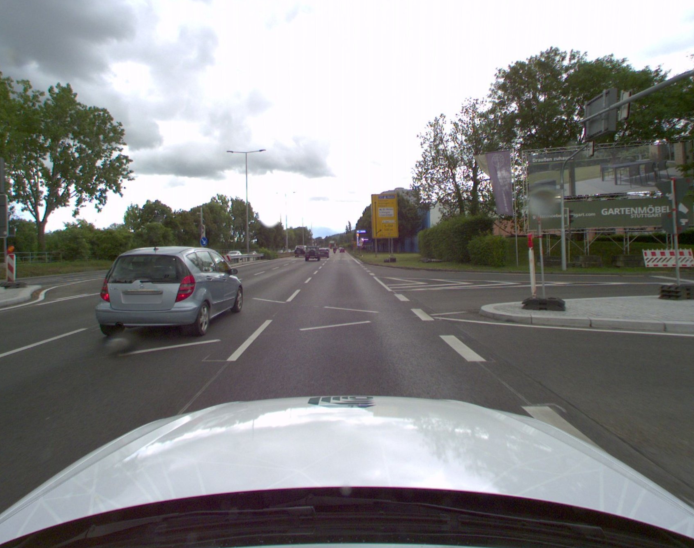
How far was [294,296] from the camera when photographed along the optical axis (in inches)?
501

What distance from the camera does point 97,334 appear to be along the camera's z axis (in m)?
5.82

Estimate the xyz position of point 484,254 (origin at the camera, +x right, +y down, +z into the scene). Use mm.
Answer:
(8552, -1236, 25186)

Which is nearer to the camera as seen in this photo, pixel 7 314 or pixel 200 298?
pixel 200 298

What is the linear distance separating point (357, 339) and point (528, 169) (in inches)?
815

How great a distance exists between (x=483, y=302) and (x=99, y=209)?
44980 mm

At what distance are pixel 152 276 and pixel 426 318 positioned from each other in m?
5.47

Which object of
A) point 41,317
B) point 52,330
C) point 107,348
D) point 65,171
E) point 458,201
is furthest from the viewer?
point 65,171

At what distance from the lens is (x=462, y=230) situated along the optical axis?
27.6 m

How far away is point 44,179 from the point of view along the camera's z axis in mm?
44771

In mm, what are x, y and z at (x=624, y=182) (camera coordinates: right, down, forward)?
(15255, -5010, 22083)

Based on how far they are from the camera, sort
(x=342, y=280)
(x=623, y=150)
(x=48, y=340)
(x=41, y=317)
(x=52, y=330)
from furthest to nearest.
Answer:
(x=623, y=150), (x=342, y=280), (x=41, y=317), (x=52, y=330), (x=48, y=340)

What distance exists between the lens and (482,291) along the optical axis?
13.5 m

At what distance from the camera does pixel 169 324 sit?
5.91 metres

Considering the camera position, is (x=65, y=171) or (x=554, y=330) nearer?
(x=554, y=330)

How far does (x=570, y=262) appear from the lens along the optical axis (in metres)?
22.5

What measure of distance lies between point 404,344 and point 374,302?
4.74m

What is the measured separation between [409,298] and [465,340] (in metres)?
5.19

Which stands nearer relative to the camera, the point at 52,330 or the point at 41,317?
the point at 52,330

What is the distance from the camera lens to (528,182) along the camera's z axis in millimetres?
23328

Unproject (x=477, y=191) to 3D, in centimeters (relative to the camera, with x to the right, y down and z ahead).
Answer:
(1201, -753, 3662)

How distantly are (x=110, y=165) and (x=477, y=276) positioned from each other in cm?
4428

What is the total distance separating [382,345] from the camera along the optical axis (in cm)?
655
